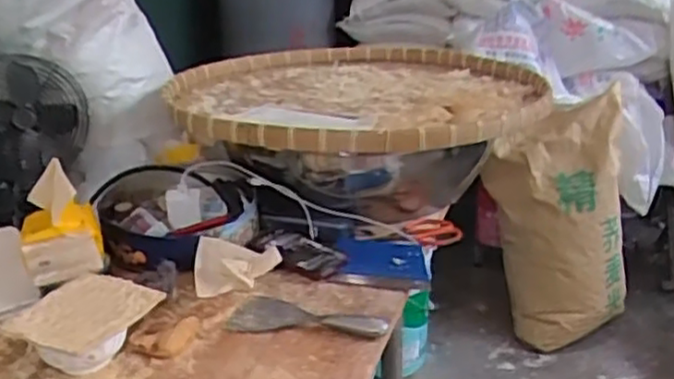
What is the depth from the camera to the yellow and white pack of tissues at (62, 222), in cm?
103.7
